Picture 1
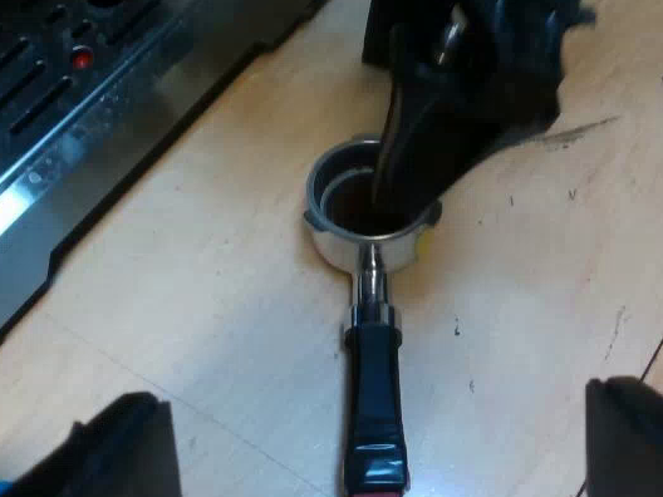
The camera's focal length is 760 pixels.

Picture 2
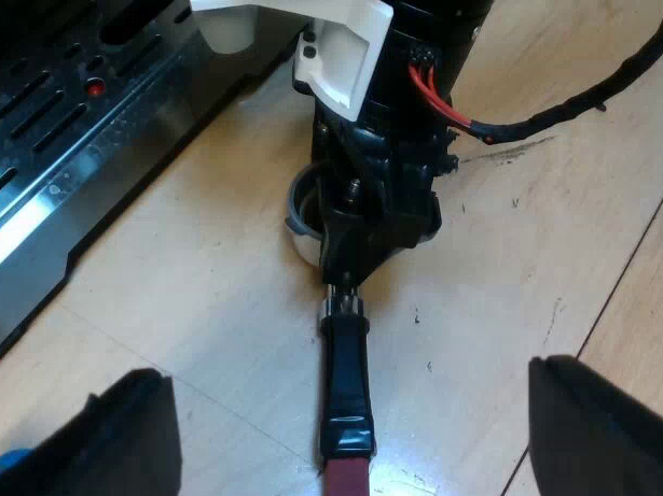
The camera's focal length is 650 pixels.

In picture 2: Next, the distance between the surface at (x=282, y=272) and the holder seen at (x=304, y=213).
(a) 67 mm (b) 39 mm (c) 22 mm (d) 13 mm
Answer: (b) 39 mm
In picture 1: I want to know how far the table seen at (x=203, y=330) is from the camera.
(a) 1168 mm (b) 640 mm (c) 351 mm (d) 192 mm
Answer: (c) 351 mm
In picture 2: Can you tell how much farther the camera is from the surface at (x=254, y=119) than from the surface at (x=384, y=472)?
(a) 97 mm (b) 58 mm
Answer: (a) 97 mm
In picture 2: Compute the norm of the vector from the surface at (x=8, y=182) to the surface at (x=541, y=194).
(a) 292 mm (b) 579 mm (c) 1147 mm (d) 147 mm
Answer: (a) 292 mm
